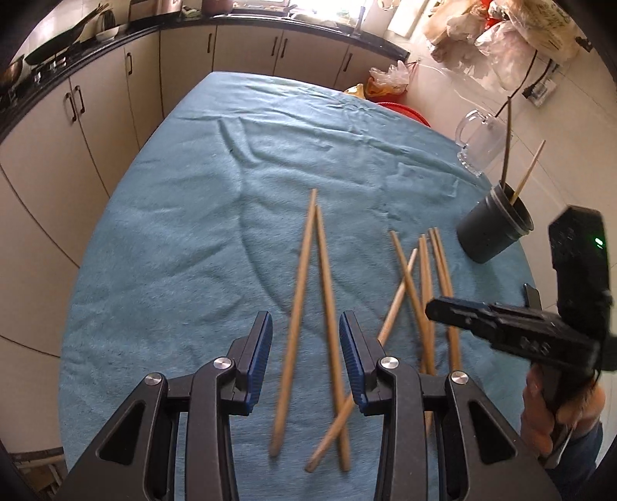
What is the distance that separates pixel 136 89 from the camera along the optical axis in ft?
2.470

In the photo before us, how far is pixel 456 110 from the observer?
0.664m

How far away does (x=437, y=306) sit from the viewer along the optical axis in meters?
0.165

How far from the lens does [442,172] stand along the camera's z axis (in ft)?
1.214

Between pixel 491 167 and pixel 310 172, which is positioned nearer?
pixel 310 172

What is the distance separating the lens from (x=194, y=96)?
0.970ft

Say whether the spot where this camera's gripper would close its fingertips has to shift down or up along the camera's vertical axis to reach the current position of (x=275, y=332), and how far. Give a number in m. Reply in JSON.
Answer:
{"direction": "down", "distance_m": 0.021}

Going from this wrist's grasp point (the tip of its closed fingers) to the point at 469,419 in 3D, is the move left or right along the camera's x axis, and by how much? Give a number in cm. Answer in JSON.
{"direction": "right", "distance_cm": 4.9}

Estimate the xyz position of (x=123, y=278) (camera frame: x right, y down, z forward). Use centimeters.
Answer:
(-14.7, 1.7, 14.9)

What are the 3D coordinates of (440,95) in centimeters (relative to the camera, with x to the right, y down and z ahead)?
(58.4, -70.3, 73.1)

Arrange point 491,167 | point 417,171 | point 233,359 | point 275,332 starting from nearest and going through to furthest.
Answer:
point 233,359 < point 275,332 < point 417,171 < point 491,167

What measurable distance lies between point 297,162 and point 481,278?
0.294 m

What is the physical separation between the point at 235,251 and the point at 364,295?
0.386ft

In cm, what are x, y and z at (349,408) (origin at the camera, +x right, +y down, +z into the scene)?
(3.0, 10.8, 14.2)

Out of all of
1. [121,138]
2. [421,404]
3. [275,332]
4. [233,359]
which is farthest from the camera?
[121,138]

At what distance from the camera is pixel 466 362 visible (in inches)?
7.72

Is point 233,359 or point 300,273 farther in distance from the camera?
point 300,273

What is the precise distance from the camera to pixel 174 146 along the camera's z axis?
0.755 ft

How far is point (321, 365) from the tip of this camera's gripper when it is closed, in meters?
0.059

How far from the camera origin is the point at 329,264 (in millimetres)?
210

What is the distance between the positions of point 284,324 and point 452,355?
172mm

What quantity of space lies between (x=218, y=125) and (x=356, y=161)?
19.4 cm

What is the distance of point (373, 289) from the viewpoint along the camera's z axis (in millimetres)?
210

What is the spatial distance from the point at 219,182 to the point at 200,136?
0.093m

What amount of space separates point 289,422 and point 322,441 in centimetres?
2.7

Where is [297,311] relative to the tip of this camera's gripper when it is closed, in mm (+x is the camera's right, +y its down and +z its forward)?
(-7, 7, 47)

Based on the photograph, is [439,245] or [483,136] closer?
[439,245]
